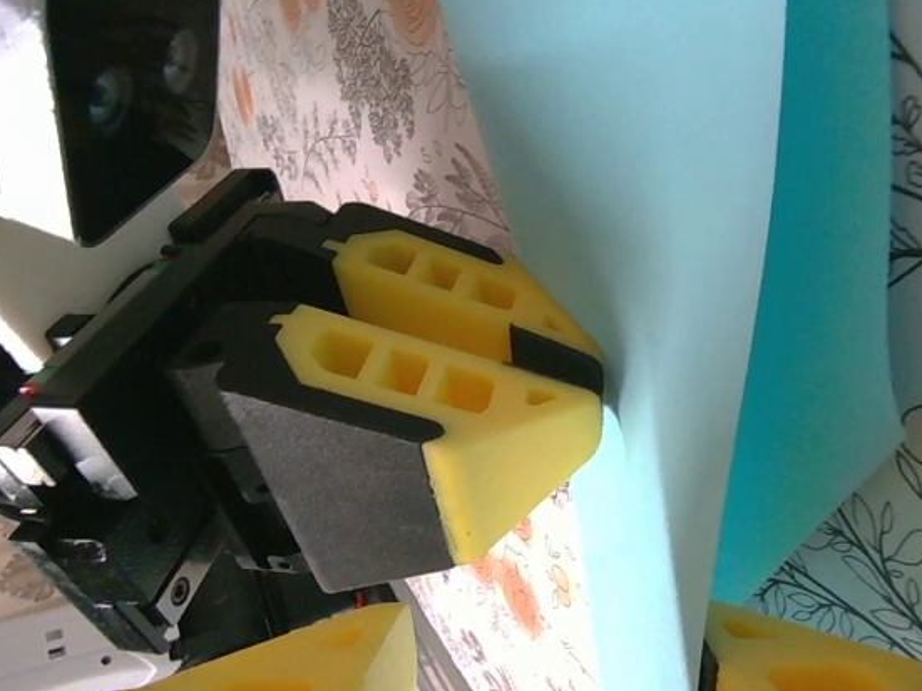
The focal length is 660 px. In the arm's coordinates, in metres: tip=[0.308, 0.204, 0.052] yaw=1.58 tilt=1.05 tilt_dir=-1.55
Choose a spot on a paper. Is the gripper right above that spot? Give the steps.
Paper: at (626, 101)
Spot straight below the gripper: (740, 537)
Error right in the image ~ -0.036 m
Error up in the image ~ 0.067 m
Image right, in the arm's axes = (cos(yaw), sin(yaw)) = (cos(1.58), sin(1.58)) = (-0.009, 1.000)
Image up, in the arm's axes = (-sin(yaw), cos(yaw)) = (-1.000, -0.009)
Move = error right * image right + error up * image up = -0.036 * (-0.009, 1.000) + 0.067 * (-1.000, -0.009) = (-0.067, -0.037) m
Goal = tip + move = (0.308, 0.204) + (-0.067, -0.037) = (0.241, 0.167) m
Length of the move = sqrt((-0.067)**2 + (-0.037)**2) = 0.077 m
Lined up (within 0.02 m)? 0.077 >= 0.02, so no
